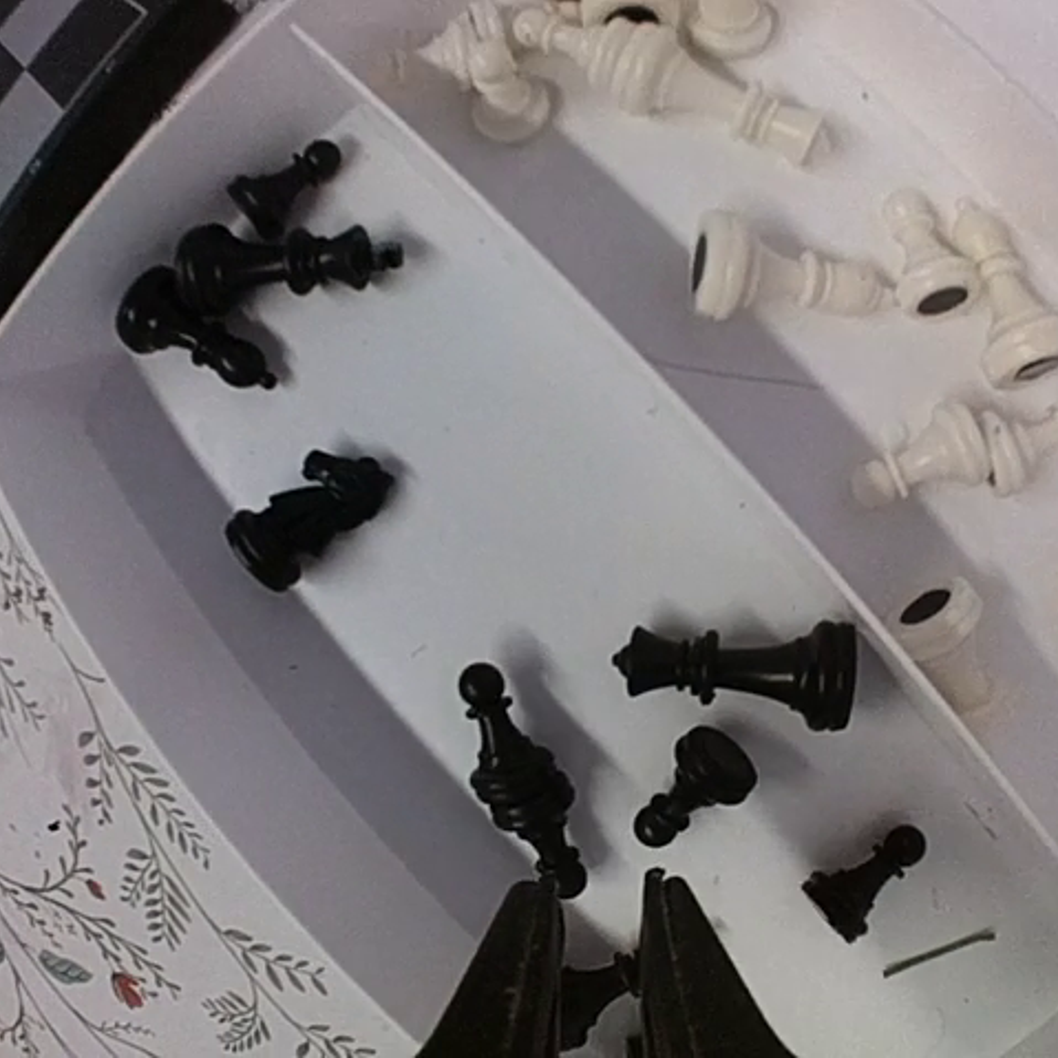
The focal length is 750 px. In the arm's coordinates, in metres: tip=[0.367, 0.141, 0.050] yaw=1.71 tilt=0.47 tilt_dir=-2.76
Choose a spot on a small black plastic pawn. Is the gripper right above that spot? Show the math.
Small black plastic pawn: at (712, 765)
Where the gripper would land: (621, 805)
Error right in the picture ≈ 0.017 m
Error up in the picture ≈ 0.012 m
Picture right, in the arm's axes = (cos(yaw), sin(yaw)) = (cos(1.71), sin(1.71)) = (-0.139, 0.990)
Picture up, in the arm's axes = (-sin(yaw), cos(yaw)) = (-0.990, -0.139)
Move = error right · picture right + error up · picture up = 0.017 · (-0.139, 0.990) + 0.012 · (-0.990, -0.139) = (-0.014, 0.015) m
Target = tip + move = (0.367, 0.141) + (-0.014, 0.015) = (0.353, 0.156) m
Distance to move = √((-0.014)² + 0.015²) = 0.021 m
Lined up (within 0.02 m)? 0.021 ≥ 0.02, so no
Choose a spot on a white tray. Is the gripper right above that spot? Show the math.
White tray: at (570, 511)
Where the gripper would land: (621, 805)
Error right in the picture ≈ -0.007 m
Error up in the picture ≈ 0.056 m
Picture right, in the arm's axes = (cos(yaw), sin(yaw)) = (cos(1.71), sin(1.71)) = (-0.139, 0.990)
Picture up, in the arm's axes = (-sin(yaw), cos(yaw)) = (-0.990, -0.139)
Move = error right · picture right + error up · picture up = -0.007 · (-0.139, 0.990) + 0.056 · (-0.990, -0.139) = (-0.054, -0.015) m
Target = tip + move = (0.367, 0.141) + (-0.054, -0.015) = (0.313, 0.126) m
Distance to move = √((-0.054)² + (-0.015)²) = 0.056 m
Lined up (within 0.02 m)? 0.056 ≥ 0.02, so no
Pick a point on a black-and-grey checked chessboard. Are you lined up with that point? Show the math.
Black-and-grey checked chessboard: at (16, 58)
Where the gripper would land: (621, 805)
Error right in the picture ≈ -0.162 m
Error up in the picture ≈ 0.188 m
Picture right, in the arm's axes = (cos(yaw), sin(yaw)) = (cos(1.71), sin(1.71)) = (-0.139, 0.990)
Picture up, in the arm's axes = (-sin(yaw), cos(yaw)) = (-0.990, -0.139)
Move = error right · picture right + error up · picture up = -0.162 · (-0.139, 0.990) + 0.188 · (-0.990, -0.139) = (-0.164, -0.187) m
Target = tip + move = (0.367, 0.141) + (-0.164, -0.187) = (0.203, -0.046) m
Distance to move = √((-0.164)² + (-0.187)²) = 0.249 m
Lined up (within 0.02 m)? 0.249 ≥ 0.02, so no
